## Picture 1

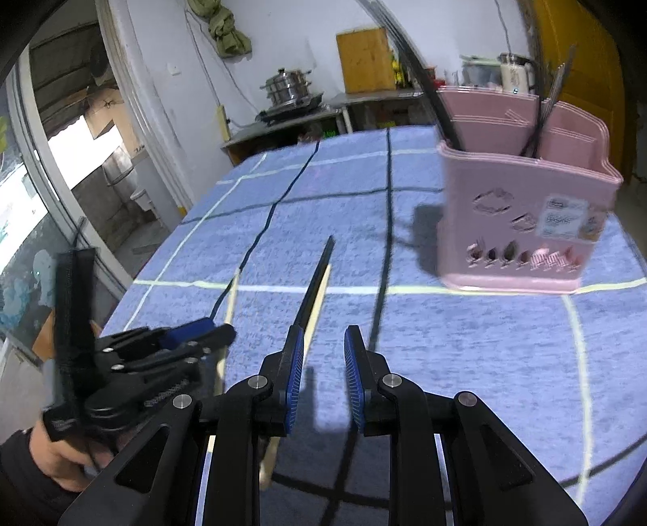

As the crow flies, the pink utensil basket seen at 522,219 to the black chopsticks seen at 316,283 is 6.9 inches.
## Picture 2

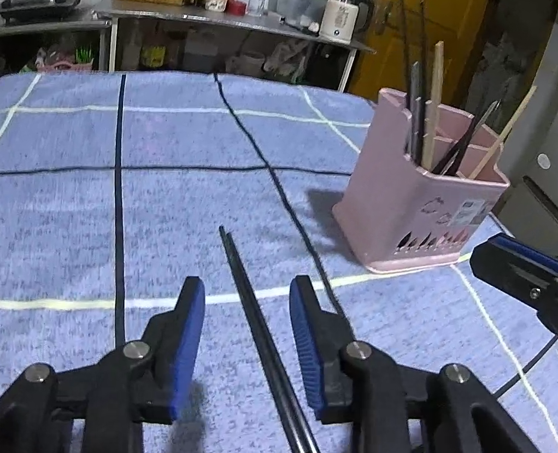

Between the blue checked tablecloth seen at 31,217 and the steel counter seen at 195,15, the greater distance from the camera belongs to the steel counter.
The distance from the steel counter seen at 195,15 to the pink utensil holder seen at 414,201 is 46.7 inches.
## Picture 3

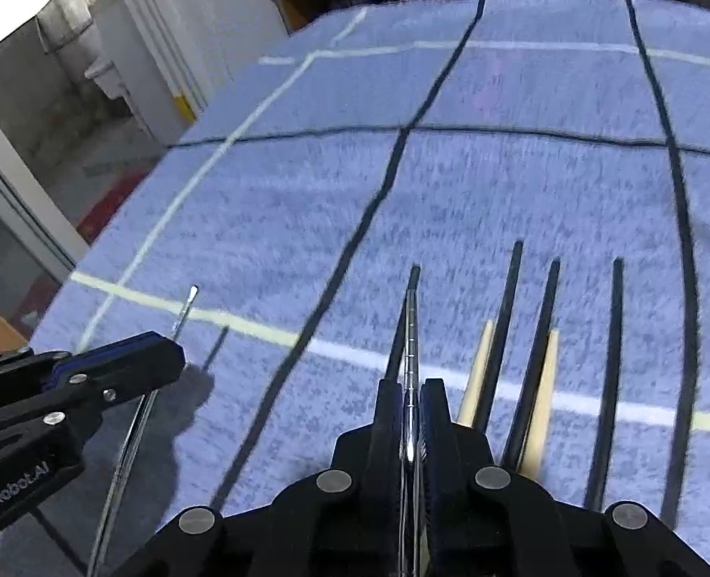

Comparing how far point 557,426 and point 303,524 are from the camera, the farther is point 557,426.
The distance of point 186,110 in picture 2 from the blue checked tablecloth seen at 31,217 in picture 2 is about 10.9 inches.
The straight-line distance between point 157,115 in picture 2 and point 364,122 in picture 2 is 14.5 inches.
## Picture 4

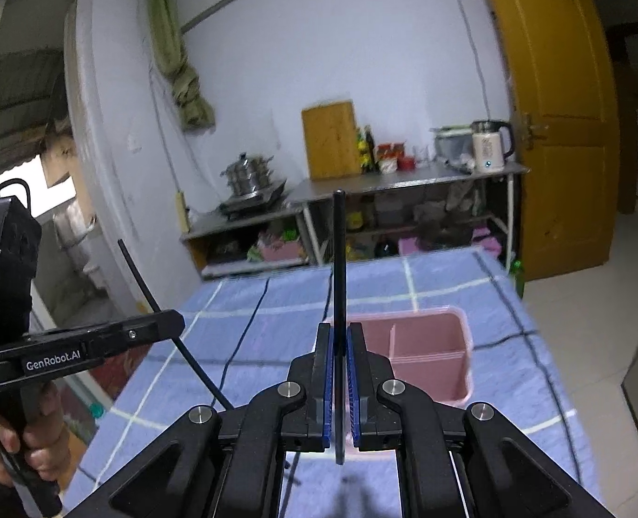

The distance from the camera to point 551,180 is 42.8 inches.
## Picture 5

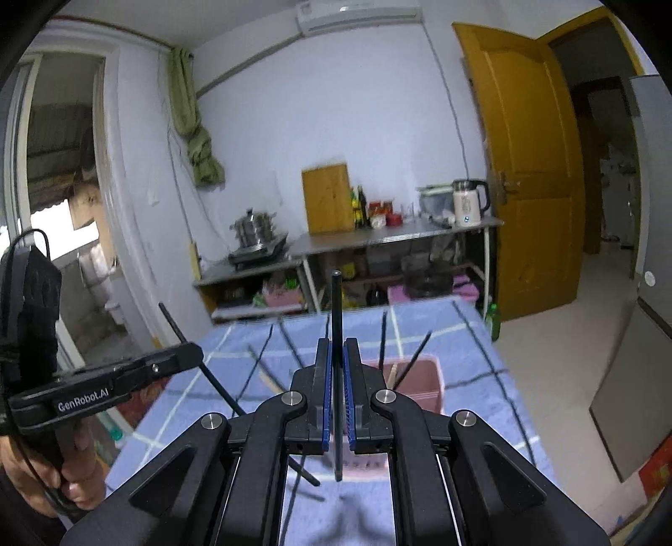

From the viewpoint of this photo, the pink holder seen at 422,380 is 11.7 inches away.
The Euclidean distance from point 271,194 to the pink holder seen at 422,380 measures 64.9 inches.
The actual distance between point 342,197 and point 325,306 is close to 27.3 inches.
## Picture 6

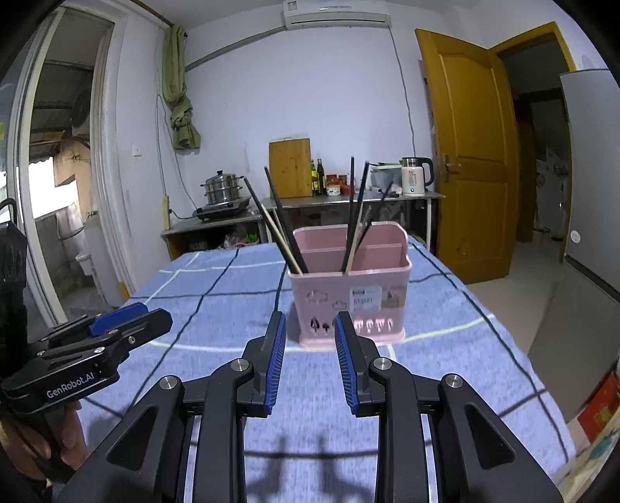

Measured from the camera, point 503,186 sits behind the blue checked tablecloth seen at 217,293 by 31.6 inches.
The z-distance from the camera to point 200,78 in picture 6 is 54.3 inches.
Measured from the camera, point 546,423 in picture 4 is 8.3 inches away.
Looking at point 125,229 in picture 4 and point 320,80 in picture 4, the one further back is point 320,80 in picture 4.
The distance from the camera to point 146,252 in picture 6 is 48.6 inches.
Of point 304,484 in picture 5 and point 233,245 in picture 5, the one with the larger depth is point 233,245 in picture 5.
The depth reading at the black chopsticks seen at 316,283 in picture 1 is 8.8 inches.
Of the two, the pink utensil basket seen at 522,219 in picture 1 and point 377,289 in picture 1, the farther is point 377,289 in picture 1.
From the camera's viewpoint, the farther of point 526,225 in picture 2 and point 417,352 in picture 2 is point 526,225 in picture 2.
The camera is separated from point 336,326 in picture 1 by 7.4 inches.
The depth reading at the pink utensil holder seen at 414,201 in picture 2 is 10.0 inches.
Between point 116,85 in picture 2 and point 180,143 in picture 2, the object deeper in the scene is point 116,85 in picture 2.
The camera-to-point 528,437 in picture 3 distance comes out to 5.4 inches.
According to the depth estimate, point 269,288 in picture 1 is 9.3 inches from the camera.
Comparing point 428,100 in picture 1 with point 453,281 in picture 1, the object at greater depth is point 453,281 in picture 1.
